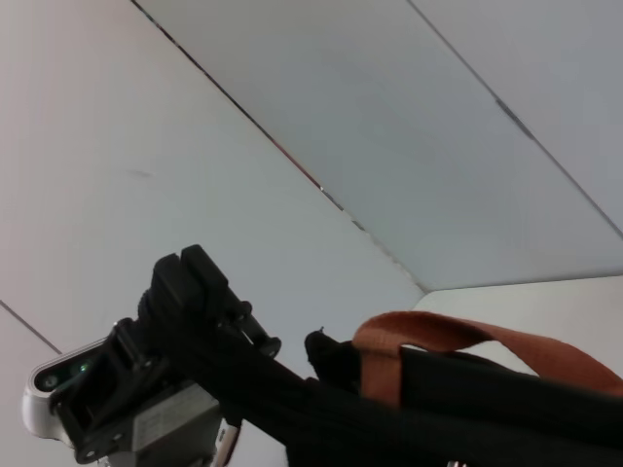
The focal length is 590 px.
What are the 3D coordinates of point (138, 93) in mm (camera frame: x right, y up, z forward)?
(-245, 193, 810)

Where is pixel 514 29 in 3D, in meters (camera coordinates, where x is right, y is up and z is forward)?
(0.146, 0.153, 0.442)

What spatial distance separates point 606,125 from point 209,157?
1.750ft

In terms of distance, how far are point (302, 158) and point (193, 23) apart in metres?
0.227

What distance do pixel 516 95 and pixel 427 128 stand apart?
124 mm

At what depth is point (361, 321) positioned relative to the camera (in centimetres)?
88.5

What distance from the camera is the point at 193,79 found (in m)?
0.835

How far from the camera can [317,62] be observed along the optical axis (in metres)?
0.643

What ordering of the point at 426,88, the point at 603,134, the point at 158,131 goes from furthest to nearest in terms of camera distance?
1. the point at 158,131
2. the point at 426,88
3. the point at 603,134

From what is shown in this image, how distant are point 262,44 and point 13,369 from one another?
50.3 centimetres

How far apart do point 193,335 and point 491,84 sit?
1.306 ft

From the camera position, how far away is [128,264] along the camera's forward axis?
788 millimetres

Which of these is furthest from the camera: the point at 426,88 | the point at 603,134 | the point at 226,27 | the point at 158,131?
the point at 158,131

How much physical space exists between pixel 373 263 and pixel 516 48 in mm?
488

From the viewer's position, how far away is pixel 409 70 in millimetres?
556

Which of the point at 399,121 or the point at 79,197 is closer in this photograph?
the point at 399,121

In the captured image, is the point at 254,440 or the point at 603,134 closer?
the point at 603,134

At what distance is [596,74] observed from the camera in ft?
1.394

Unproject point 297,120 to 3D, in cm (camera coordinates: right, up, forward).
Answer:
(-2.7, 15.0, 76.9)

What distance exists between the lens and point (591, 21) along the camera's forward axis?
39.6 centimetres

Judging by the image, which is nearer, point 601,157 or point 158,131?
point 601,157

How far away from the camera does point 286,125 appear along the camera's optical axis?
800 millimetres

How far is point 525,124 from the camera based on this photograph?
507 mm
